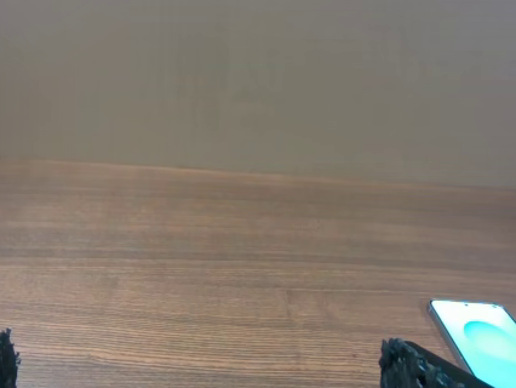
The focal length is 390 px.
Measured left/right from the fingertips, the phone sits 23.9 centimetres right.
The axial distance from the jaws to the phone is 17.3 centimetres.
